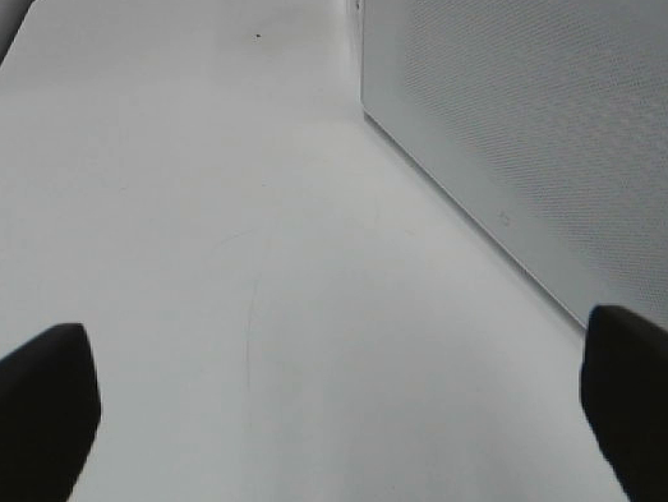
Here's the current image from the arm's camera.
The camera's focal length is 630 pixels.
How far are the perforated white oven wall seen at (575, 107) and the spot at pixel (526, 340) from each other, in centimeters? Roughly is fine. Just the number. 16
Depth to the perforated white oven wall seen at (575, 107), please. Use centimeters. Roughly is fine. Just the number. 33
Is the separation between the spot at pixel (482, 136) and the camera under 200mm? no
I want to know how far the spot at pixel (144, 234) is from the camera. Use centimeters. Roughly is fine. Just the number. 48
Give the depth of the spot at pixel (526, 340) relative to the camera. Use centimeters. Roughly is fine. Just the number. 42
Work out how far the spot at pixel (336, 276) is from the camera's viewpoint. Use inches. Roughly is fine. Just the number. 18
